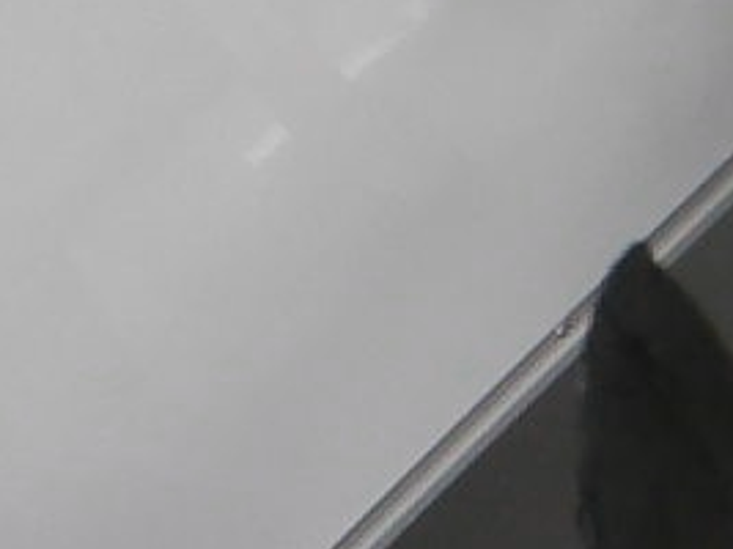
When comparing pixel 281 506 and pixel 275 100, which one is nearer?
pixel 275 100

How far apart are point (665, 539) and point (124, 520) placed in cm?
32.9

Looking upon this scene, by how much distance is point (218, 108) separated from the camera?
37.1 centimetres

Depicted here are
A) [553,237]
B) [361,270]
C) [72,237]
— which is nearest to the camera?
[72,237]

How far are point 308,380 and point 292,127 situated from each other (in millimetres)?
87

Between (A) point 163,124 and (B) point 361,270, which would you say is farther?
(B) point 361,270

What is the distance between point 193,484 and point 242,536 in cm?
3.2

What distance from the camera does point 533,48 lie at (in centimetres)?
42.6

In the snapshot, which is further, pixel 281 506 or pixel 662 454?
pixel 281 506

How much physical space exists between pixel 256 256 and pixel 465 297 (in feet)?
0.282

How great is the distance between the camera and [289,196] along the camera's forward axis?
15.66 inches

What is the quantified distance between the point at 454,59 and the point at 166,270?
10.9 centimetres

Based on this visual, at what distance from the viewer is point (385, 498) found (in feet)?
1.558

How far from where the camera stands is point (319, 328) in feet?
1.395

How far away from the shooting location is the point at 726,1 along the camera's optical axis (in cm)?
46.3

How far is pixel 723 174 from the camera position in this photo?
0.497 meters

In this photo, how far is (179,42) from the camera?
1.166 feet

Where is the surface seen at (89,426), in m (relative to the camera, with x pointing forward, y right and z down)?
(0.392, -0.080, 0.044)

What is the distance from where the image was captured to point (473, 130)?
0.426 metres

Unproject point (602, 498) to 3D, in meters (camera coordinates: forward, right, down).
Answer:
(0.116, 0.019, 0.018)

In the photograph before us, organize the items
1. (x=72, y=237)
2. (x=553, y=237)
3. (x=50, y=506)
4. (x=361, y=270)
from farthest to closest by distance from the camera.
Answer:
(x=553, y=237)
(x=361, y=270)
(x=50, y=506)
(x=72, y=237)

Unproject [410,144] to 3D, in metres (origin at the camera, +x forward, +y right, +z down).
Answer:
(0.415, 0.014, -0.040)

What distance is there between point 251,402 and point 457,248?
0.084 m
